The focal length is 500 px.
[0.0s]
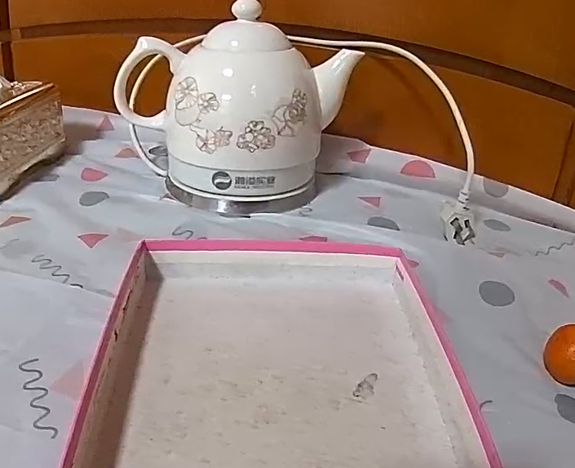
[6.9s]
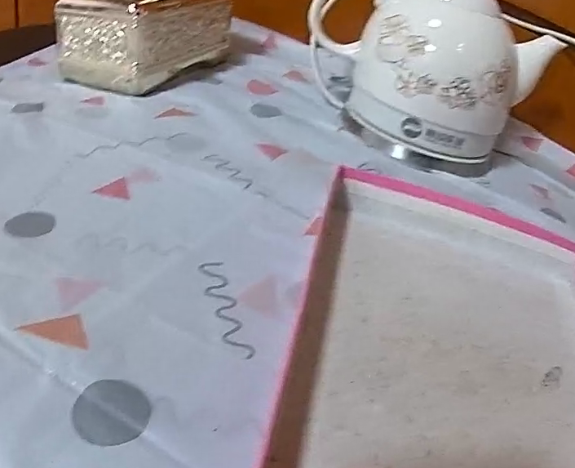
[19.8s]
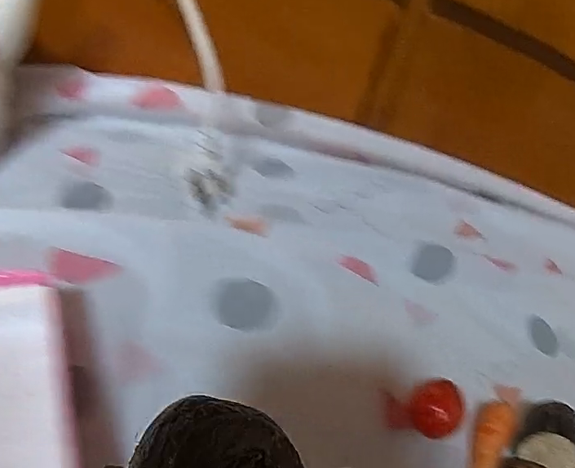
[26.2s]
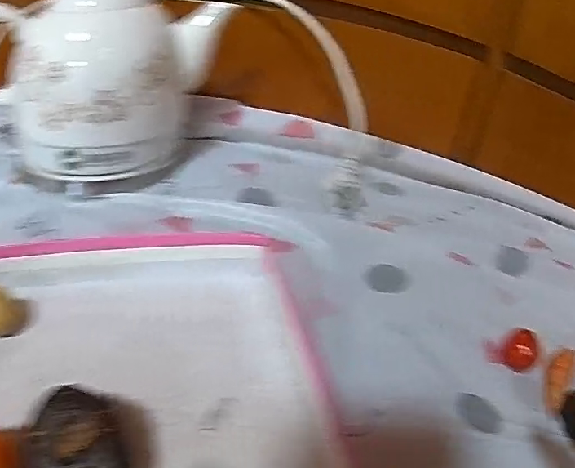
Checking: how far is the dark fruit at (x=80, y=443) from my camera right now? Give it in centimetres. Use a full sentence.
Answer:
As far as I can tell, the dark fruit at (x=80, y=443) is 16.8 cm from the camera.
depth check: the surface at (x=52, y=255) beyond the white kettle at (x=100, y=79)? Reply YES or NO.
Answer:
NO
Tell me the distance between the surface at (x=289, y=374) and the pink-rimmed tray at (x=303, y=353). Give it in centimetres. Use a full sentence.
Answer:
A straight line from the surface at (x=289, y=374) to the pink-rimmed tray at (x=303, y=353) would be 2.3 cm long.
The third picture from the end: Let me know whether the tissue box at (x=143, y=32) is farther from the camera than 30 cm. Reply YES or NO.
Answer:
YES
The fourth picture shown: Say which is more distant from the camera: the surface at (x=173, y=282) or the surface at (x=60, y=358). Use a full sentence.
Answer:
Of the surface at (x=173, y=282) and the surface at (x=60, y=358), the one sitting further away is the surface at (x=173, y=282).
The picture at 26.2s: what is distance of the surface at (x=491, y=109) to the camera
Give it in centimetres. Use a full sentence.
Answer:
As far as I can tell, the surface at (x=491, y=109) is 49.1 cm from the camera.
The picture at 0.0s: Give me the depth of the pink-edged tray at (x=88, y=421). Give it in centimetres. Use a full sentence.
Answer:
The pink-edged tray at (x=88, y=421) is at a depth of 20.8 cm.
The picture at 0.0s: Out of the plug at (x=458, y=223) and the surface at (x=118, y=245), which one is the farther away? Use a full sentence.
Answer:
Between the plug at (x=458, y=223) and the surface at (x=118, y=245), the one lying at greater depth is the plug at (x=458, y=223).
